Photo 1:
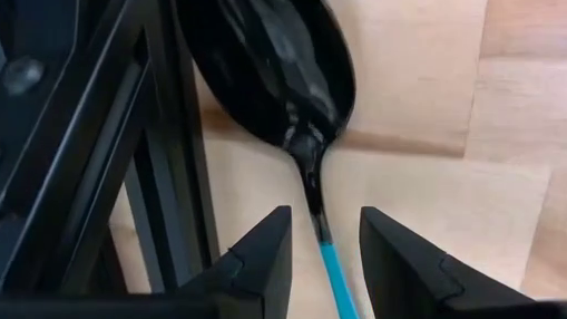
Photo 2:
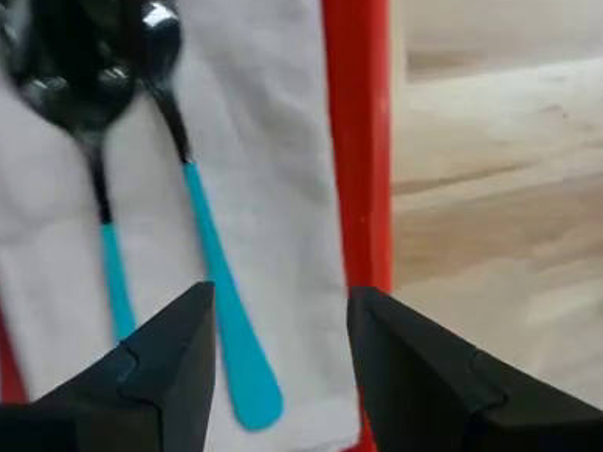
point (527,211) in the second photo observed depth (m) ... 0.269
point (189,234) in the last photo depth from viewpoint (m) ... 0.178
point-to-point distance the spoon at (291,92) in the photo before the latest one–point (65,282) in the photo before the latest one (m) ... 0.071
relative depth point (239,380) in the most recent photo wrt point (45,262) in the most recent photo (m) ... 0.049
